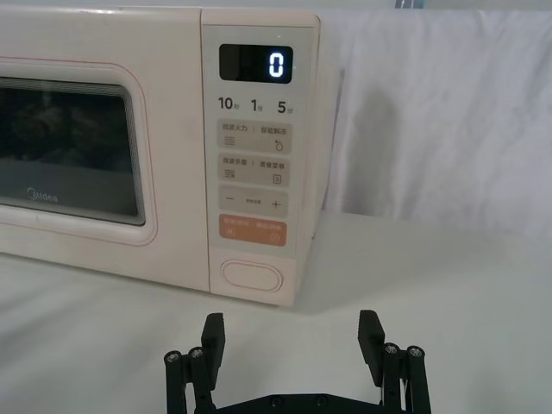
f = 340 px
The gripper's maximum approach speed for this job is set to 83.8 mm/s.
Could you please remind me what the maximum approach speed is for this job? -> The maximum approach speed is 83.8 mm/s.
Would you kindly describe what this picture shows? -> A black two-fingered gripper is in front of a cream-coloured microwave standing on a white surface, with white fabric hanging behind it.
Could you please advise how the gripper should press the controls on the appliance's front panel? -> Gently, with one closed fingertip.
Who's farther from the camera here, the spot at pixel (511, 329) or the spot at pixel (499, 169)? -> The spot at pixel (499, 169).
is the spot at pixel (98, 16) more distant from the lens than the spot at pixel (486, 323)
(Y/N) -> N.
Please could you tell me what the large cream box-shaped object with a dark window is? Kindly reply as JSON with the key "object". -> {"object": "microwave oven"}
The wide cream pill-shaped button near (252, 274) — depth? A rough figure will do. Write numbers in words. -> Twelve inches.
